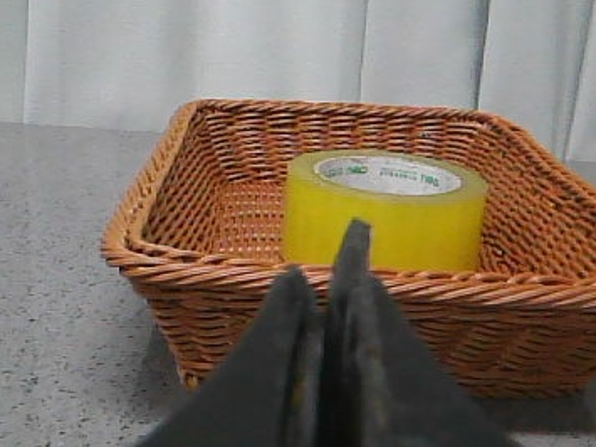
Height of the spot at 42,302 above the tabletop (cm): 0.0
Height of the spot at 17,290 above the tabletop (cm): 0.0
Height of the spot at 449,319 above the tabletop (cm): 5.1
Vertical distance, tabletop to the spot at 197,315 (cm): 4.5
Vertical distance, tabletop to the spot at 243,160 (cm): 2.6
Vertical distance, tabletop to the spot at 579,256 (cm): 4.2
